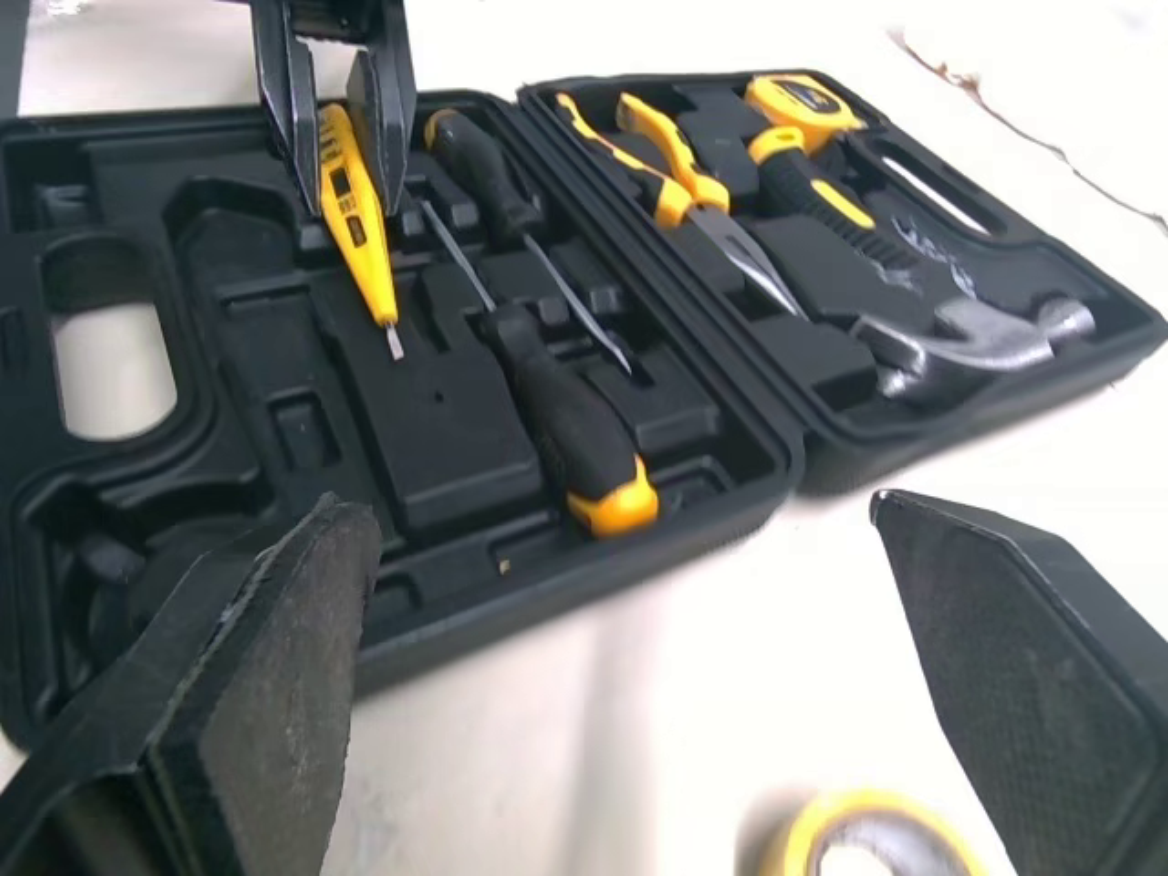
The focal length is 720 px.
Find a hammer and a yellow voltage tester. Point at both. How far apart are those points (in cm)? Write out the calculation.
Hammer: pixel (982, 342), depth ≈ 24.9 cm
Yellow voltage tester: pixel (351, 205), depth ≈ 23.2 cm
Offset in the image plane ≈ 22.0 cm
Depth offset = 24.9 - 23.2 = 1.7 cm
Distance = √(offset in the image plane² + depth offset²) = √(22.0² + 1.7²) = 22.1 cm
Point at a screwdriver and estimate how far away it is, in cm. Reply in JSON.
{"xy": [464, 146], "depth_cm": 27.9}
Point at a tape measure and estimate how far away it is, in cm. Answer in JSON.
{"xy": [898, 831], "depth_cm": 14.9}
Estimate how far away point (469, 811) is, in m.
0.15
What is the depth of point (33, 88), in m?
0.30
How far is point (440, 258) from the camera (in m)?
0.26
